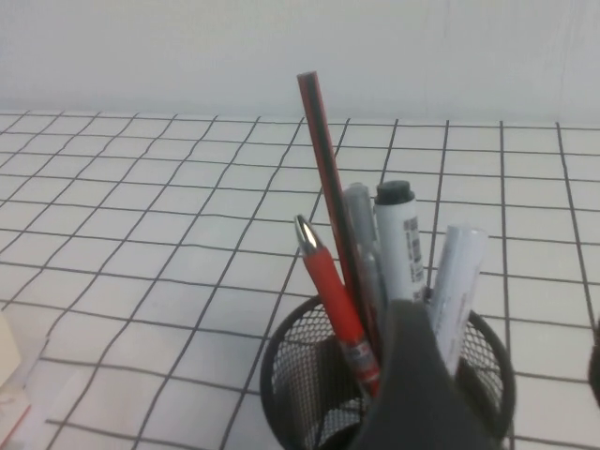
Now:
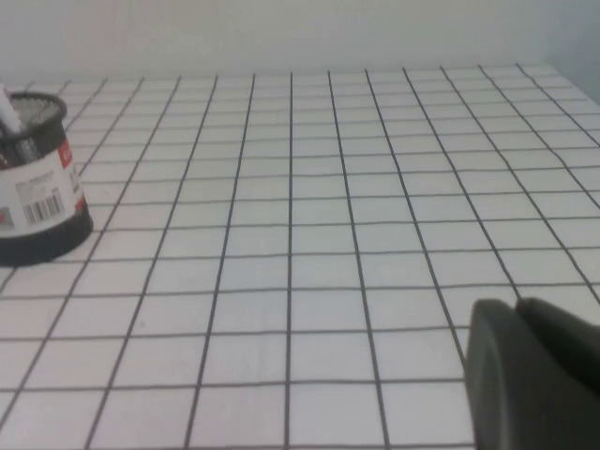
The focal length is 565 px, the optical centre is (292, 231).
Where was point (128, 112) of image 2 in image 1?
[448, 200]
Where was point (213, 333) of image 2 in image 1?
out of view
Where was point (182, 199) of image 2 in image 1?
out of view
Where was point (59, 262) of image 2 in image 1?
out of view
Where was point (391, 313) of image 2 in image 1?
out of view
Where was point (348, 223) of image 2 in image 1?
out of view
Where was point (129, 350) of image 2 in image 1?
out of view
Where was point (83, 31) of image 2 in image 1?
[376, 70]
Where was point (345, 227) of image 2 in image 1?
out of view
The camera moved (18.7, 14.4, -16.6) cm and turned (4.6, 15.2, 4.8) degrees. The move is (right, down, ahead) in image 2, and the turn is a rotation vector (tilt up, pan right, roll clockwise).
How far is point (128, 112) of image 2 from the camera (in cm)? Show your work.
Match in image 1: (448, 200)
Lens distortion: small
Corrected for the turn = (448, 200) rotated by (-4.6, -15.2, -4.8) degrees = (293, 240)
Disparity in x = 293 - 128 = 165 px
Pixels from centre = 293 - 292 = 1 px
Depth = (focal length * move right - pixels from centre * move ahead) / disparity = (565 * 18.7 - 1 * (-16.6)) / 165 = (10565.5 - (-16.6)) / 165 = 10582.1 / 165 = 64.1 cm
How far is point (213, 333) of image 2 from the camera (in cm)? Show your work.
Match in image 1: out of view, so can't triangulate
Estimated depth ≈ 34.0 cm
